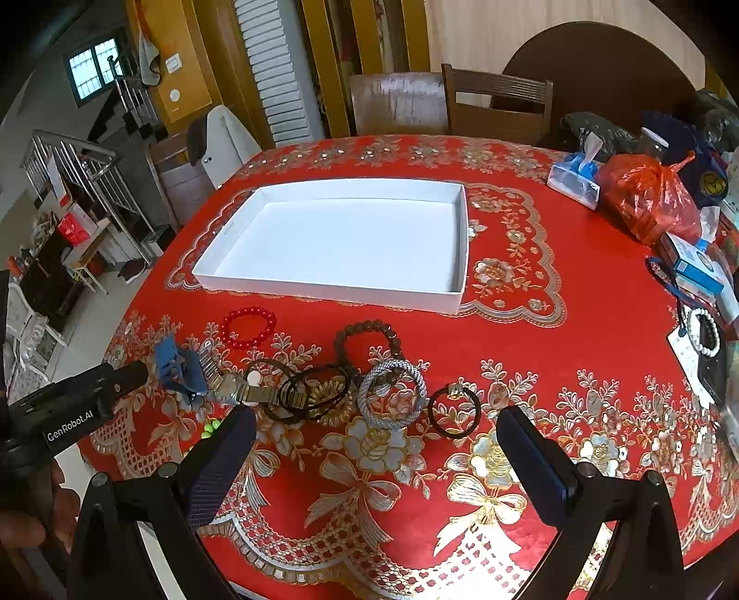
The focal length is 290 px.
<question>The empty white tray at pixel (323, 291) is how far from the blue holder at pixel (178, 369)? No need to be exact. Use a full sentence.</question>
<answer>The 3D distance between the blue holder at pixel (178, 369) and the empty white tray at pixel (323, 291) comes to 17 cm.</answer>
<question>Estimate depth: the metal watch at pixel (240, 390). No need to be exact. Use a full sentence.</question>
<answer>From the look of it, the metal watch at pixel (240, 390) is 24 cm from the camera.</answer>
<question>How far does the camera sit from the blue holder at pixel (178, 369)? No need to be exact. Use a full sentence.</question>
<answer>Relative to the camera, the blue holder at pixel (178, 369) sits at a depth of 22 cm.</answer>
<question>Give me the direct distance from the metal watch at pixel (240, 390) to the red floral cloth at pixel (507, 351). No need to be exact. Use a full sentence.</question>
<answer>The distance of the metal watch at pixel (240, 390) from the red floral cloth at pixel (507, 351) is about 25 cm.</answer>
